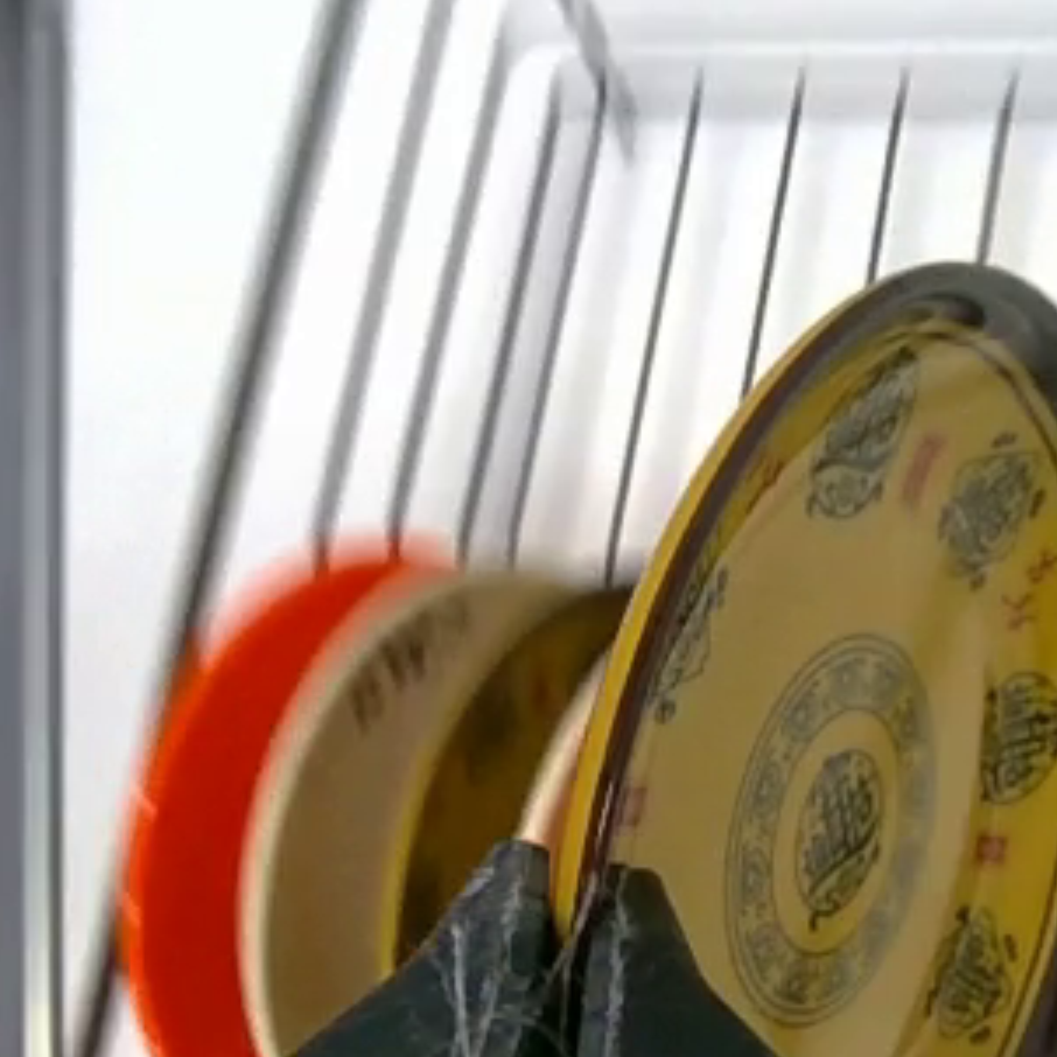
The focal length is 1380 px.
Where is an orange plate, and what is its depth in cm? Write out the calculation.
Location: (187, 838)
Edge pixels: (155, 1054), (332, 556)
Apparent span = √((332 - 155)² + (1054 - 556)²) = 529 px
Real span ≈ 12.0 cm
Depth = focal length × real span / apparent span = 1380 × 12.0 / 529 = 31.3 cm
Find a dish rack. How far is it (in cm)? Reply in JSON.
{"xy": [614, 131], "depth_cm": 46.1}
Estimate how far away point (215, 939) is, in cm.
28.5
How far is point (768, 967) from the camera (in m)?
0.19
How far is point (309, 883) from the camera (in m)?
0.28
